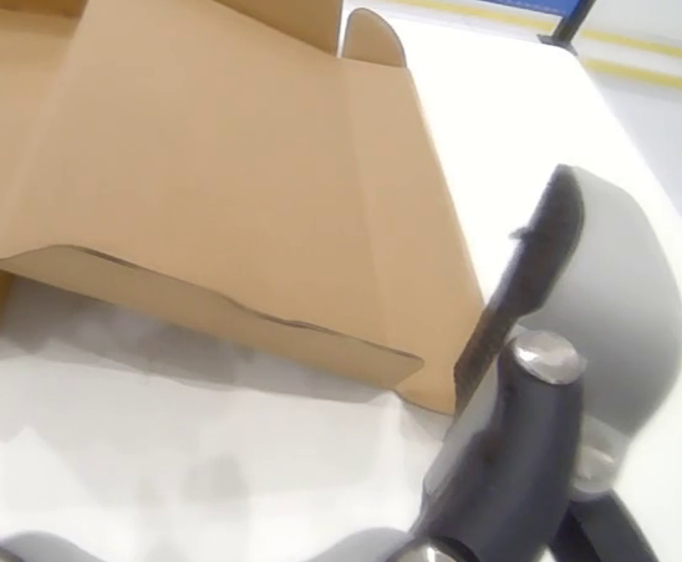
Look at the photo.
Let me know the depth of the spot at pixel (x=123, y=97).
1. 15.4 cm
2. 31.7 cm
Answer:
2.
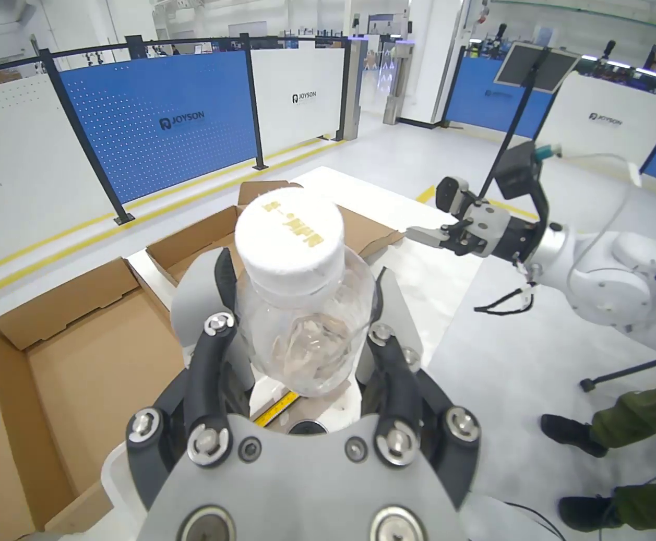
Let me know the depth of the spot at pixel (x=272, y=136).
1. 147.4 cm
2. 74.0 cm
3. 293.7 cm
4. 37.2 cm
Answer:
3.
